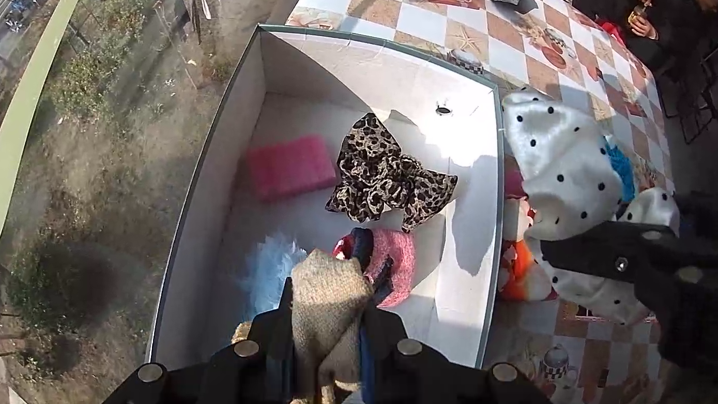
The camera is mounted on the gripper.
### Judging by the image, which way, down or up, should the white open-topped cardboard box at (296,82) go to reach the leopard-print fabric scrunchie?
down

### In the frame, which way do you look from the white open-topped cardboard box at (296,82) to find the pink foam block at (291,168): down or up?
down

